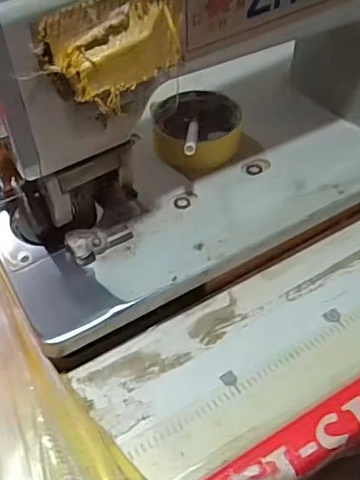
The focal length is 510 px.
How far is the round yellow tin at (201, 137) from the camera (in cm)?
47.5
